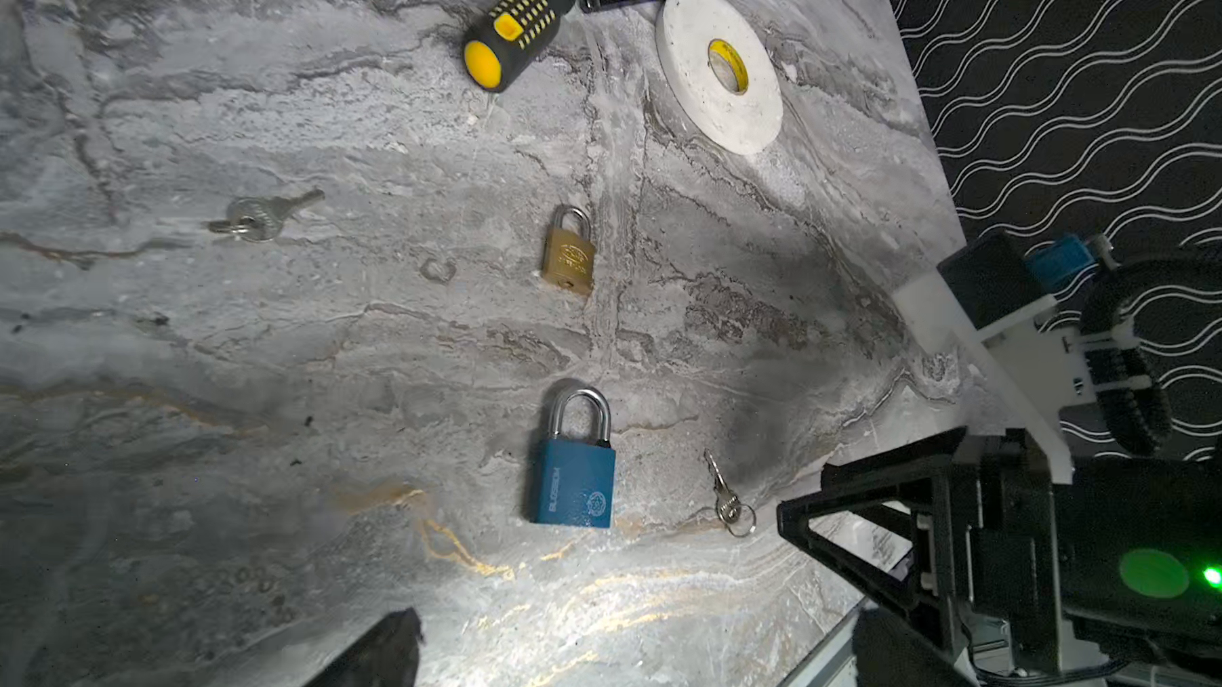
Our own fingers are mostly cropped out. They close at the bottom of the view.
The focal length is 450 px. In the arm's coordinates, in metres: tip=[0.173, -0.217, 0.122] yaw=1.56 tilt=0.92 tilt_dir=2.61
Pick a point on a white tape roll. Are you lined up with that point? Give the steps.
White tape roll: pixel (716, 63)
Spot straight below the gripper: (480, 587)
Offset right in the picture ≈ 0.138 m
Offset up in the picture ≈ 0.334 m
Picture right, in the arm's axes = (cos(yaw), sin(yaw)) = (cos(1.56), sin(1.56)) = (0.011, 1.000)
Picture up, in the arm's axes = (-sin(yaw), cos(yaw)) = (-1.000, 0.011)
Move = offset right * picture right + offset up * picture up = 0.138 * (0.011, 1.000) + 0.334 * (-1.000, 0.011) = (-0.332, 0.142) m
Goal = tip + move = (0.173, -0.217) + (-0.332, 0.142) = (-0.159, -0.075) m
Length of the move = sqrt((-0.332)^2 + 0.142^2) = 0.361 m
Lined up (within 0.02 m)? 0.361 >= 0.02, so no
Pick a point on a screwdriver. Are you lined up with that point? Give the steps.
Screwdriver: pixel (512, 32)
Spot straight below the gripper: (480, 587)
Offset right in the picture ≈ -0.017 m (as if seen from straight overhead; perspective puts the point's pixel right of the landing spot)
Offset up in the picture ≈ 0.229 m
Picture right, in the arm's axes = (cos(yaw), sin(yaw)) = (cos(1.56), sin(1.56)) = (0.011, 1.000)
Picture up, in the arm's axes = (-sin(yaw), cos(yaw)) = (-1.000, 0.011)
Move = offset right * picture right + offset up * picture up = -0.017 * (0.011, 1.000) + 0.229 * (-1.000, 0.011) = (-0.229, -0.014) m
Goal = tip + move = (0.173, -0.217) + (-0.229, -0.014) = (-0.056, -0.231) m
Length of the move = sqrt((-0.229)^2 + (-0.014)^2) = 0.229 m
Lined up (within 0.02 m)? 0.229 >= 0.02, so no
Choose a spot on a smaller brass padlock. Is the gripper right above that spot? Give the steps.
Smaller brass padlock: pixel (571, 252)
Spot straight below the gripper: (480, 587)
Offset right in the picture ≈ 0.026 m
Offset up in the picture ≈ 0.145 m
Picture right, in the arm's axes = (cos(yaw), sin(yaw)) = (cos(1.56), sin(1.56)) = (0.011, 1.000)
Picture up, in the arm's axes = (-sin(yaw), cos(yaw)) = (-1.000, 0.011)
Move = offset right * picture right + offset up * picture up = 0.026 * (0.011, 1.000) + 0.145 * (-1.000, 0.011) = (-0.145, 0.028) m
Goal = tip + move = (0.173, -0.217) + (-0.145, 0.028) = (0.028, -0.189) m
Length of the move = sqrt((-0.145)^2 + 0.028^2) = 0.148 m
Lined up (within 0.02 m)? 0.148 >= 0.02, so no
